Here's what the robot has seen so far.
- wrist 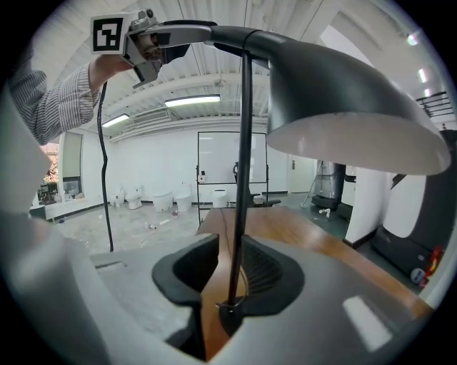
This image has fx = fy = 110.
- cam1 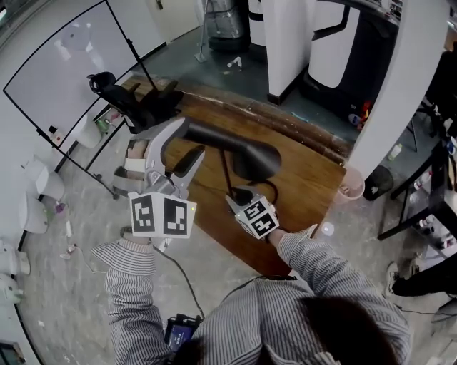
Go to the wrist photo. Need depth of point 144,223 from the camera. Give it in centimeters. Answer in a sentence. The camera is separated from point 144,223 by 183 centimeters.
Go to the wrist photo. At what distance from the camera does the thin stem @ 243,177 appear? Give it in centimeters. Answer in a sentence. Looking through the camera, the thin stem @ 243,177 is about 10 centimeters away.
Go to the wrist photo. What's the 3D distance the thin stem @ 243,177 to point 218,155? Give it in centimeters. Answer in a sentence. The Euclidean distance from the thin stem @ 243,177 to point 218,155 measures 175 centimeters.
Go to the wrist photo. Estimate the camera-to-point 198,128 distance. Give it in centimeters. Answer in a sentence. The estimated depth of point 198,128 from the camera is 308 centimeters.
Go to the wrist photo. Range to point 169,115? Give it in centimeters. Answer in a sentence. Point 169,115 is at a depth of 248 centimeters.
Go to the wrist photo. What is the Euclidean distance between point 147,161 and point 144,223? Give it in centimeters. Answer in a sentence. Going straight from point 147,161 to point 144,223 covers 222 centimeters.
